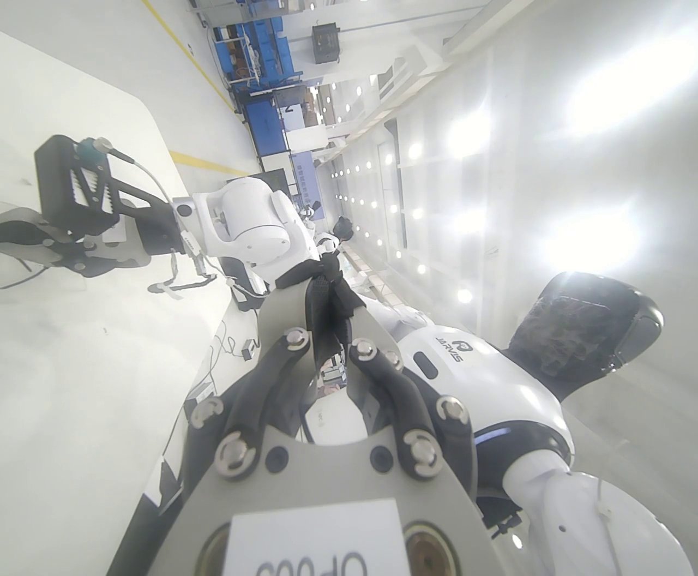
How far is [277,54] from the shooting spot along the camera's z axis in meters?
4.66

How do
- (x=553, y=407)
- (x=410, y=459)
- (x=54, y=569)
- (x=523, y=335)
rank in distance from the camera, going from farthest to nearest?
1. (x=523, y=335)
2. (x=553, y=407)
3. (x=54, y=569)
4. (x=410, y=459)

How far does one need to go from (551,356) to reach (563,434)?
143 millimetres

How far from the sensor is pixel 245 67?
4.71 metres

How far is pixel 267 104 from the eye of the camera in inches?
208.05

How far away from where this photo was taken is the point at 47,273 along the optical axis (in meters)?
0.30

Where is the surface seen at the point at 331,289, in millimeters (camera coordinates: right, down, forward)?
(-2, 2, 126)

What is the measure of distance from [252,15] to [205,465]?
6213 millimetres

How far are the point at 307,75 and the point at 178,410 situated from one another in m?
6.34

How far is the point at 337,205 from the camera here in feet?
23.43

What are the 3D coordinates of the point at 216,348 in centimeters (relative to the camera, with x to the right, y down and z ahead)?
(-99.2, 51.5, 201.9)

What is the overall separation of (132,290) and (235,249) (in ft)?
0.89

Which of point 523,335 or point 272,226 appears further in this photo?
point 523,335

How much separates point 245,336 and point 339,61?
18.139ft

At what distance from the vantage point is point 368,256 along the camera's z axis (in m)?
7.13

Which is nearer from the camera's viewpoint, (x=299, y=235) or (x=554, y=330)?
(x=299, y=235)

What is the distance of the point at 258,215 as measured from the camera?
0.32 meters

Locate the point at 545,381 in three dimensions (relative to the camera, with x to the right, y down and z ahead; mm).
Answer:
(402, 182, 468)

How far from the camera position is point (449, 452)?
2.54 inches

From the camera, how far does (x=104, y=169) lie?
201 millimetres

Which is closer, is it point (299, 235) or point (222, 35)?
point (299, 235)

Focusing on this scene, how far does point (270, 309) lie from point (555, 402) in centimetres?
55.3

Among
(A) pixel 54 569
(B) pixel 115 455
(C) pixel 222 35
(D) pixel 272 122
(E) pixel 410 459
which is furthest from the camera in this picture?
(D) pixel 272 122
